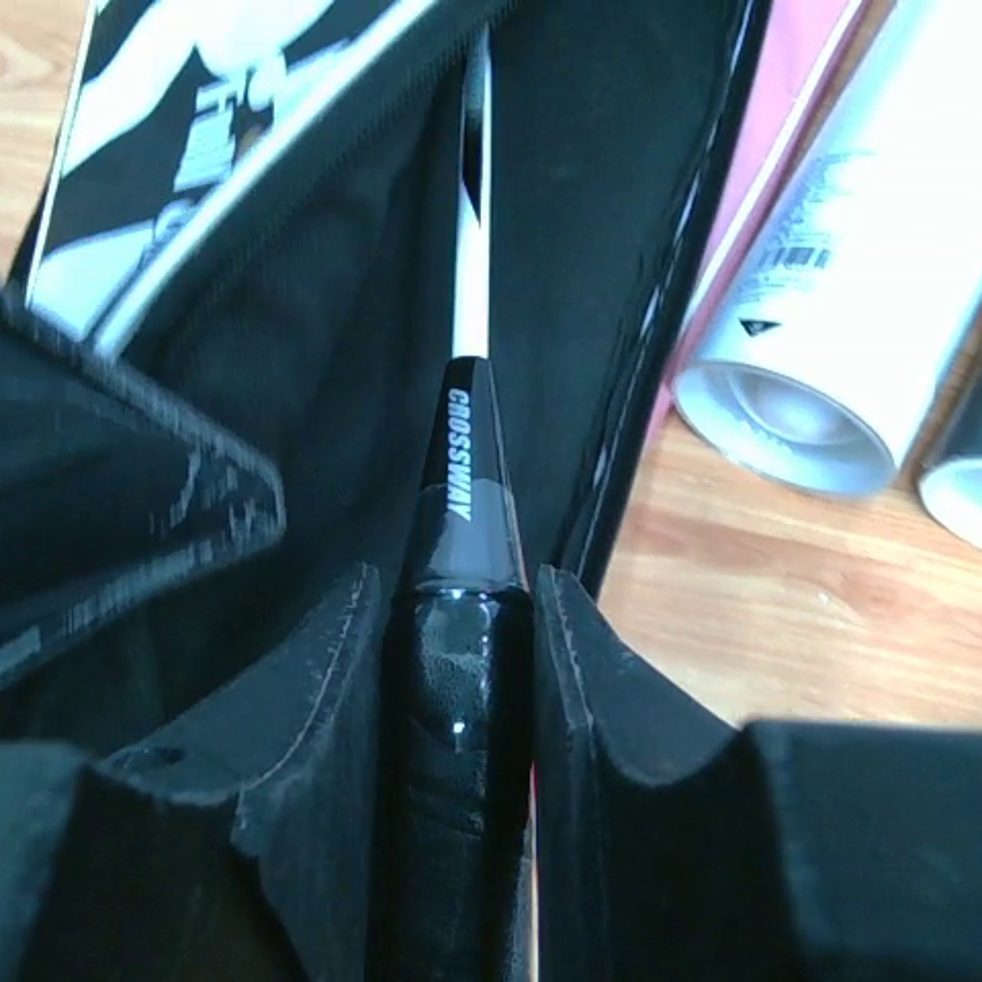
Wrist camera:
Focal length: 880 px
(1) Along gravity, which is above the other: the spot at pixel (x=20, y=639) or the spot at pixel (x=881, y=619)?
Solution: The spot at pixel (x=20, y=639).
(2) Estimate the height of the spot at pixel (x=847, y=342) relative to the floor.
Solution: 6.2cm.
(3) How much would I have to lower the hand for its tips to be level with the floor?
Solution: 12.1cm.
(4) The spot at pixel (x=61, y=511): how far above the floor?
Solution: 15.4cm.
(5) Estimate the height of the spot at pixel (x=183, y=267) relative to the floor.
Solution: 15.3cm.
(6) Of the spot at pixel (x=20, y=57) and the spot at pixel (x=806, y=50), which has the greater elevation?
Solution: The spot at pixel (x=806, y=50).
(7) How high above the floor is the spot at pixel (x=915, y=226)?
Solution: 6.0cm.
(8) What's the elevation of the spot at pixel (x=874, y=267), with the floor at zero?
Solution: 6.1cm.
